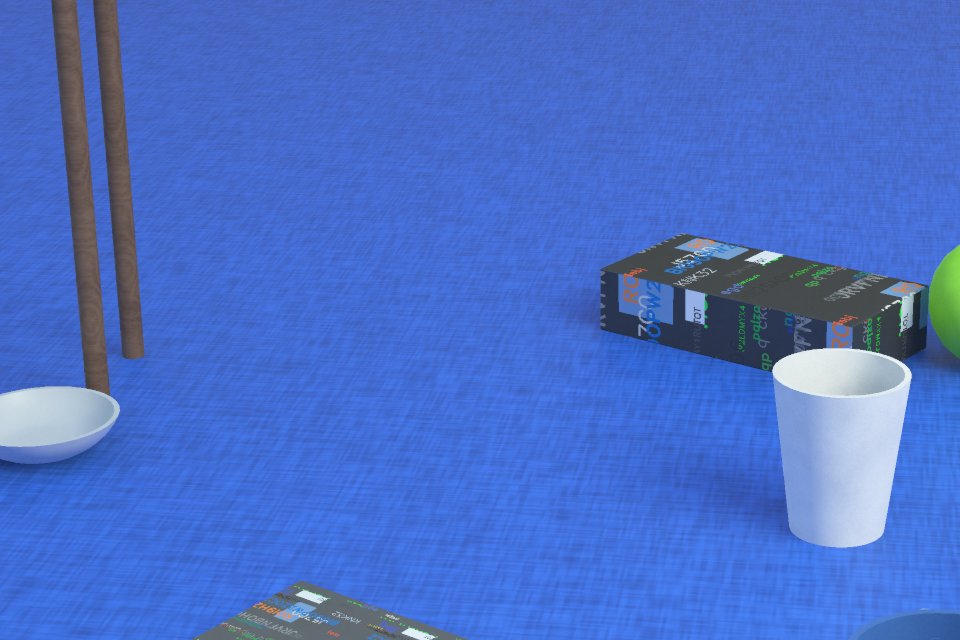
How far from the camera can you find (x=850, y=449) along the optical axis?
107.9cm

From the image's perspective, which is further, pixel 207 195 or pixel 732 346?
pixel 207 195

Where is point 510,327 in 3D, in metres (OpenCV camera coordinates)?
(0.019, 0.005, 1.410)

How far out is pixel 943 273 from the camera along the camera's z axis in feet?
4.288

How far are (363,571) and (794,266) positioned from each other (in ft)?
1.358

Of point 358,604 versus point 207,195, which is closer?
point 358,604

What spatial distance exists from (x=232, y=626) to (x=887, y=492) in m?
0.329

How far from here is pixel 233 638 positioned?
100.1cm

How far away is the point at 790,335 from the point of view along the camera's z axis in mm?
1310

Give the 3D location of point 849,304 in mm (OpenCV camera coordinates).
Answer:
(216, -9, 1315)

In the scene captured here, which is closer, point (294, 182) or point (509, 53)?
point (294, 182)

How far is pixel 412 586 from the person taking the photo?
107.5 centimetres

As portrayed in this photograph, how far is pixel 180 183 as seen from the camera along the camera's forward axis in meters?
1.731

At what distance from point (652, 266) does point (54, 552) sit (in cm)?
44.3

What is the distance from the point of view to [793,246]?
1550 mm

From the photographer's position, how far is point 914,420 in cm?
125.3

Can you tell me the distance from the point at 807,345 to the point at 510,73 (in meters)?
0.791

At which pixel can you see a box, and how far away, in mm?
[757,303], 1321 mm
